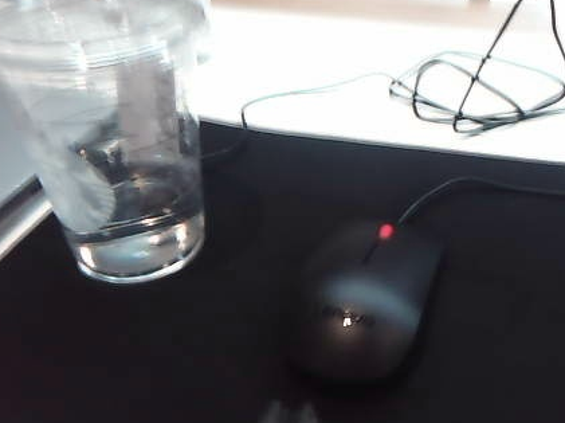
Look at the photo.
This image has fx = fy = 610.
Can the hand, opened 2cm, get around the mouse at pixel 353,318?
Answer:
No.
